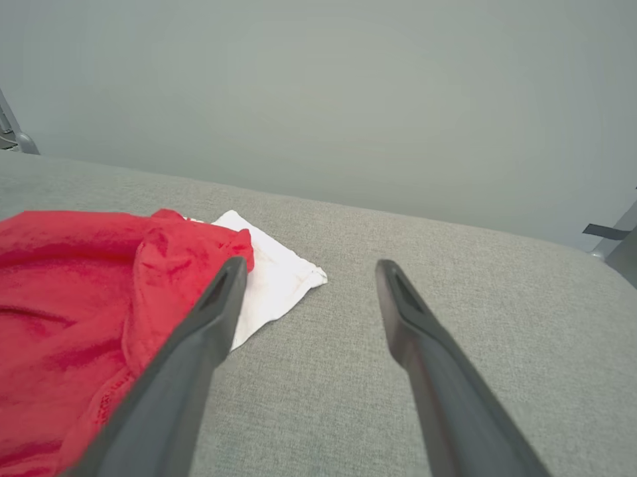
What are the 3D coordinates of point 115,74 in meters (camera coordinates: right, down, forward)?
(-0.350, -0.284, 0.536)

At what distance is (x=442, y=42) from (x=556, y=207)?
0.313m

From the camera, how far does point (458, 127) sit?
18.82 inches

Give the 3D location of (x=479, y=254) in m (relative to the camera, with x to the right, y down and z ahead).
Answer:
(0.166, 0.017, 0.346)

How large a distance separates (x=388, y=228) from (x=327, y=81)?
9.86 inches

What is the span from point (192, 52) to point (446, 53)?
1.197ft

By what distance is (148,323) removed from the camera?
178mm

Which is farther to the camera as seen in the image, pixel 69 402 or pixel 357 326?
pixel 357 326

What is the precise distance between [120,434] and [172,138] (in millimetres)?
635

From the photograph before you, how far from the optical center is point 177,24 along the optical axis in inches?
18.19

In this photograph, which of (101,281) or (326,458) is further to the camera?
(101,281)

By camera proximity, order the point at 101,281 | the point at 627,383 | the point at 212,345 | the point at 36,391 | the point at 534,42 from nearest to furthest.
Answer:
the point at 212,345
the point at 36,391
the point at 101,281
the point at 627,383
the point at 534,42

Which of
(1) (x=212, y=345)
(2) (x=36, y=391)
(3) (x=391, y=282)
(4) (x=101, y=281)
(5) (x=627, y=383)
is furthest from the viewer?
(5) (x=627, y=383)

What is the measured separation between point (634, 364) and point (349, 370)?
24.0 centimetres

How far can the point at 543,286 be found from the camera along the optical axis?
321 mm

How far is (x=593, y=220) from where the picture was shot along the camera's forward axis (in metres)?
0.527

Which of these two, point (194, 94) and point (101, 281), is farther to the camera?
point (194, 94)

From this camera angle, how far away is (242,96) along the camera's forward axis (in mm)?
514

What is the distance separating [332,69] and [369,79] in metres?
0.053

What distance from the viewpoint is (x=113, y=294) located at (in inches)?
8.50

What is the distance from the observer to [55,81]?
1.875 ft

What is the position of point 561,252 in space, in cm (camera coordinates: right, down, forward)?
(27.4, 1.6, 38.0)

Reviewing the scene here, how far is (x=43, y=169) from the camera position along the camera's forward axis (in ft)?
1.249
